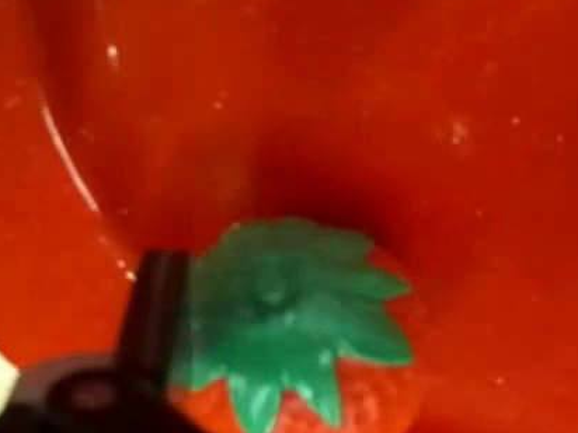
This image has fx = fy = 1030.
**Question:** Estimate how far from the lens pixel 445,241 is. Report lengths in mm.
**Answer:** 178 mm

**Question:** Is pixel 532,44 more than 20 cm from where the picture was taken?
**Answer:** no

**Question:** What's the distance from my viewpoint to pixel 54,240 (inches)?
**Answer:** 7.3 in

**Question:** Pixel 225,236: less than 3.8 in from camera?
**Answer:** no

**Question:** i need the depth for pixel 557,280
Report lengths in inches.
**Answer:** 7.0 in

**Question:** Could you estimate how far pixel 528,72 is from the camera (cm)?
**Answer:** 15.3 cm

